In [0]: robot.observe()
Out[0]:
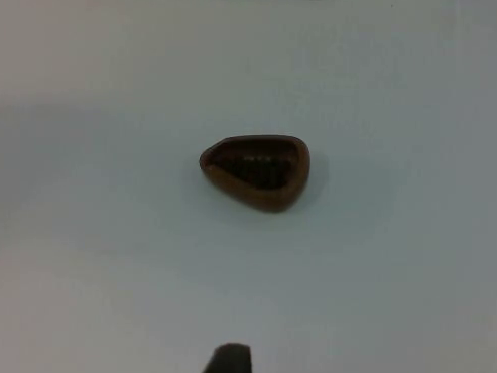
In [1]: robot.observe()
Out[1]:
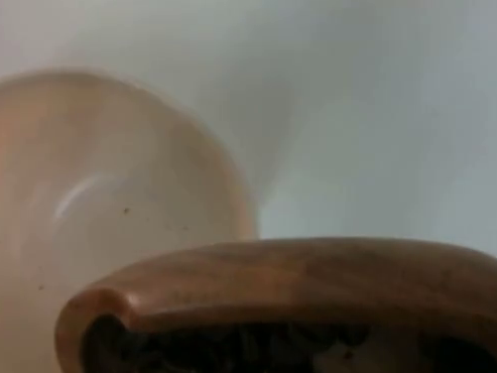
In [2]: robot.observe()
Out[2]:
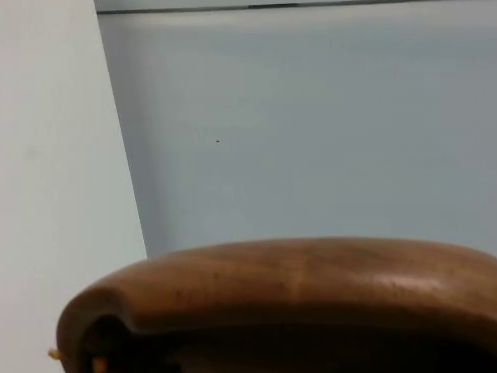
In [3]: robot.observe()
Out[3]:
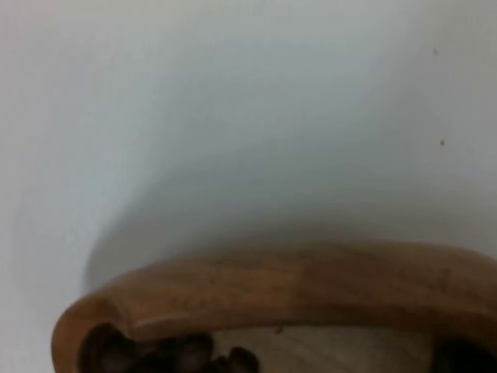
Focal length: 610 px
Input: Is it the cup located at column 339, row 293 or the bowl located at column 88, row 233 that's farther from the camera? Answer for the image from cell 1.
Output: The bowl is more distant.
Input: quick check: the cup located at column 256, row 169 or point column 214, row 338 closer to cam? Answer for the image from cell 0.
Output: Should be point column 214, row 338.
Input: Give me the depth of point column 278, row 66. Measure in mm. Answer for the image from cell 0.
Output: Maybe 645 mm.
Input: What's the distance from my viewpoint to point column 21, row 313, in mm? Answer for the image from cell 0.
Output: Around 461 mm.
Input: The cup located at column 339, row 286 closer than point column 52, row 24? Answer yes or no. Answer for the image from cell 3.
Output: Yes
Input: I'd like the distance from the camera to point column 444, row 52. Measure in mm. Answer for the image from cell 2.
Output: Approximately 430 mm.
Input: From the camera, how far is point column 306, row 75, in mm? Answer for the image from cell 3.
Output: Close to 124 mm.
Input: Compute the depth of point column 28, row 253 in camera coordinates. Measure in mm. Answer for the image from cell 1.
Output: Close to 335 mm.
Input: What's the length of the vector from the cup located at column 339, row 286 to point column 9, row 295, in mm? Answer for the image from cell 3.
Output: Around 79 mm.
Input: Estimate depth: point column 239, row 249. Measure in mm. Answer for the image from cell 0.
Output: That's 486 mm.
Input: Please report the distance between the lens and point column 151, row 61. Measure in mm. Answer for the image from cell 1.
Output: 354 mm or so.
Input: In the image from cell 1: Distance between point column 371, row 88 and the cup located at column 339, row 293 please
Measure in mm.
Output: The distance is about 265 mm.
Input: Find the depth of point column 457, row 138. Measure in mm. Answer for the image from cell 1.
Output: 348 mm or so.
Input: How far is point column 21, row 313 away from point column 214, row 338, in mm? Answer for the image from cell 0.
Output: roughly 147 mm
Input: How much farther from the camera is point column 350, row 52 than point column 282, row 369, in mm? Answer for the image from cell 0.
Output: Point column 350, row 52 is farther by 242 mm.
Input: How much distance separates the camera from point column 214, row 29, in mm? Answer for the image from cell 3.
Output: The camera is 125 mm from point column 214, row 29.
